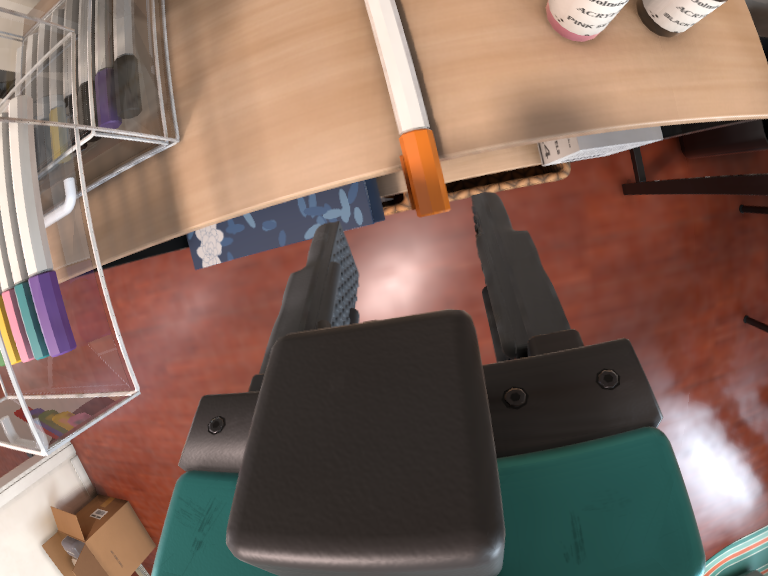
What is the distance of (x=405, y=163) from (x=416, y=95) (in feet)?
0.117

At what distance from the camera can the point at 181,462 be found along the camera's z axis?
7.1cm

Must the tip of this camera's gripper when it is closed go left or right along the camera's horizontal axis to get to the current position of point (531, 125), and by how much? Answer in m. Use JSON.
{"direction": "right", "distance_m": 0.067}

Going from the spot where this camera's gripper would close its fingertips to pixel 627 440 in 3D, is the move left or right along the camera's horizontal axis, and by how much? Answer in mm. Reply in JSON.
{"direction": "right", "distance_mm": 28}

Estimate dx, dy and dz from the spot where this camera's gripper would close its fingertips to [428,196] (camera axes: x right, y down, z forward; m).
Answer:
(0.011, -0.024, 0.033)

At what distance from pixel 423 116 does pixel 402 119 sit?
0.011m

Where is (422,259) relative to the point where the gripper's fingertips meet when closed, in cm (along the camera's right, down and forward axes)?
(8.8, -5.3, 86.5)

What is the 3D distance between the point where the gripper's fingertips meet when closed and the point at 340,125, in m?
0.091

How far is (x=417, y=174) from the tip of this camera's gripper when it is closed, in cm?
4.8

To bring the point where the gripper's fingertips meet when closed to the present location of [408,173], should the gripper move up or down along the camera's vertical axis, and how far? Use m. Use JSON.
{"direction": "up", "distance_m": 0.038}

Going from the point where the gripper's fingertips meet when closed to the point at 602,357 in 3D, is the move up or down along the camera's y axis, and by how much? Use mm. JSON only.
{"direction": "down", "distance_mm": 34}

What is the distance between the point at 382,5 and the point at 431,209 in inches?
4.49

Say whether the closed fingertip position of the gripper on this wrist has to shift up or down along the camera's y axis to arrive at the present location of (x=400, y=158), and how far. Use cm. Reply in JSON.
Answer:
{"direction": "up", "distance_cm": 4.5}

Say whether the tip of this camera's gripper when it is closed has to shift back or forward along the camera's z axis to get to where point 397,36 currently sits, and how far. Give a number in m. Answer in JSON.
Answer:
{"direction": "forward", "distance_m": 0.020}

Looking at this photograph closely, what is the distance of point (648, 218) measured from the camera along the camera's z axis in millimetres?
890

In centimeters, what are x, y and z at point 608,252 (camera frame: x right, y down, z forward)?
(59.2, -9.4, 93.1)

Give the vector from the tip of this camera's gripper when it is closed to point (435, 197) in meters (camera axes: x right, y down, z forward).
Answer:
(0.014, -0.024, 0.033)

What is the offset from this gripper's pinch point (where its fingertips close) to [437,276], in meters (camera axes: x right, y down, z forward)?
(0.128, -0.009, 0.868)

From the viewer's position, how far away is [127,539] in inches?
55.43

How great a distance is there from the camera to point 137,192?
0.236m
